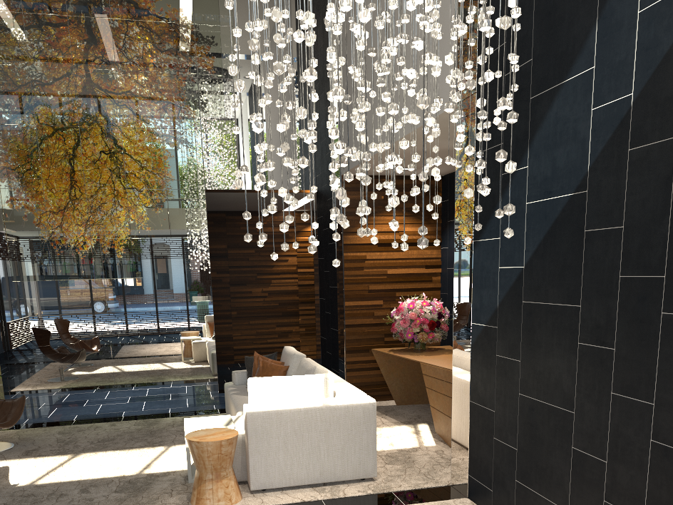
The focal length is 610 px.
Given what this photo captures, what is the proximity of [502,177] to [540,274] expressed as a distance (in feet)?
2.44

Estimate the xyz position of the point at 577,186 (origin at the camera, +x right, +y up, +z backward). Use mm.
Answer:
(1207, 315, -3259)

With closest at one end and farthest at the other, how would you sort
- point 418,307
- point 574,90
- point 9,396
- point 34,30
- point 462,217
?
point 574,90, point 462,217, point 418,307, point 34,30, point 9,396

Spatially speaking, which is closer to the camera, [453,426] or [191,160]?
[453,426]

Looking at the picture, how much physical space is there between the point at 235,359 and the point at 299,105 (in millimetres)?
4880

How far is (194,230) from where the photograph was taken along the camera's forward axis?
8.66 m

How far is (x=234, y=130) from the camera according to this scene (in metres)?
2.80

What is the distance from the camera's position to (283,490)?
4.53m

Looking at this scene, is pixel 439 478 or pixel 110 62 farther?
pixel 110 62

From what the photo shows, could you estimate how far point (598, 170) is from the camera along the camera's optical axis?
3.11m

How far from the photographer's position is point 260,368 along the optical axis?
644 centimetres

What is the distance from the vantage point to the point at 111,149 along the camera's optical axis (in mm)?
7565

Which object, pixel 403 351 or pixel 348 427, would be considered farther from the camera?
pixel 403 351

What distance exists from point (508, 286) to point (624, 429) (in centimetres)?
128

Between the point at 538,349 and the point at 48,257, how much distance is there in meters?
5.93

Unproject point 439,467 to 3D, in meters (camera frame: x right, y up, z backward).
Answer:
(0.89, -1.80, -5.01)

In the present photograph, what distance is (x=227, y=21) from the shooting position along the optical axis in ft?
26.1

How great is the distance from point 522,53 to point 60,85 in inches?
218

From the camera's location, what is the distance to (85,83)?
7536 mm

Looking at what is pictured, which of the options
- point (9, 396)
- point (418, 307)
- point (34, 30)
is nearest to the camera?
point (418, 307)

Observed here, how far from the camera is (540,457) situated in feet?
11.2

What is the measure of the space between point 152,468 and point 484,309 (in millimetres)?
3199

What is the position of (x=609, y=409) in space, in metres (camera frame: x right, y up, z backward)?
(1.32, -0.74, -2.88)
